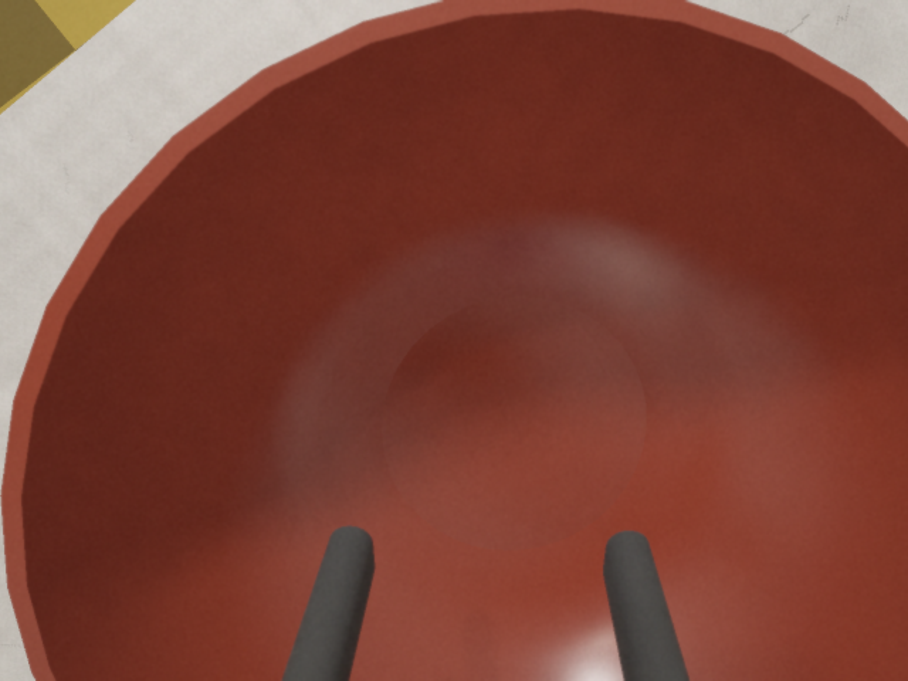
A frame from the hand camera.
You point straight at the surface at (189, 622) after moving 65 mm left and 39 mm down.
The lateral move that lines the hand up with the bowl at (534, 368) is 11 mm right.
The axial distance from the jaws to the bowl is 74 mm.
